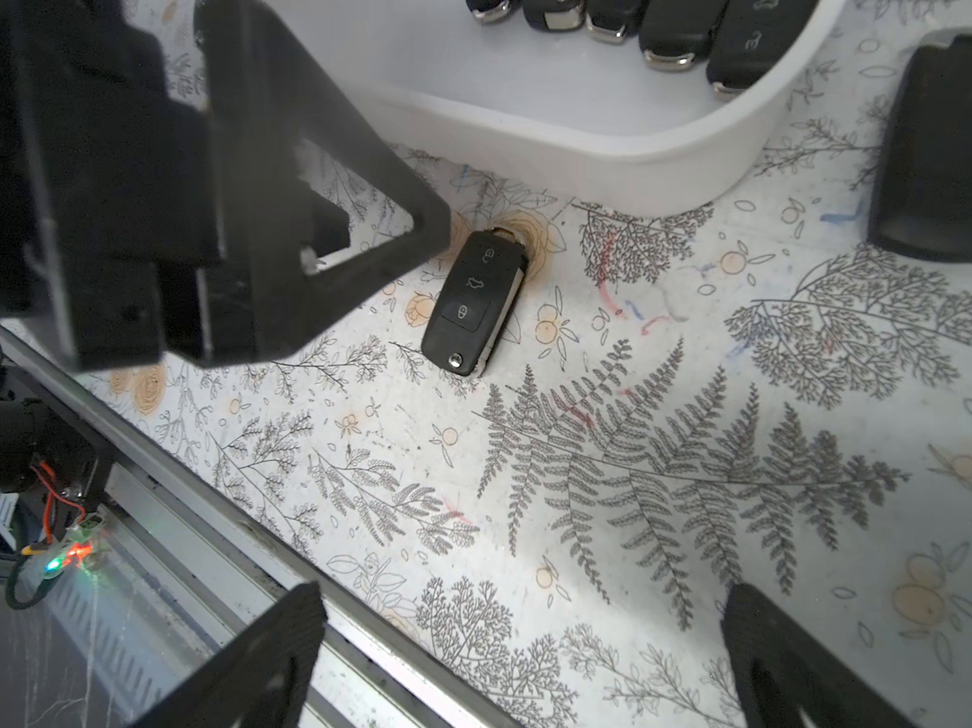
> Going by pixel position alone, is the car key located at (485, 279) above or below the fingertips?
Above.
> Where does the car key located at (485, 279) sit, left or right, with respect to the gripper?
Left.
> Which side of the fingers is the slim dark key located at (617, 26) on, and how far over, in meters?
Right: 0.041 meters.
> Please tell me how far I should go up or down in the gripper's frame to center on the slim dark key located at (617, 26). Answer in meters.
Up: 0.134 meters.
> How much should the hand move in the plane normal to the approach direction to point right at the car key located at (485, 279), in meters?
Left: 0.018 meters; up: 0.038 meters.
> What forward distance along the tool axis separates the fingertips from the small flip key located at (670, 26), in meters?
0.150 meters.
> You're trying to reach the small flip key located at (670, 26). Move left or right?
Right.
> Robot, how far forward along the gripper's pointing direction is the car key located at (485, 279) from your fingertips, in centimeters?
12.5 centimeters.
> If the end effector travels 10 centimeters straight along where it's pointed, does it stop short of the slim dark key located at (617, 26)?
Yes.
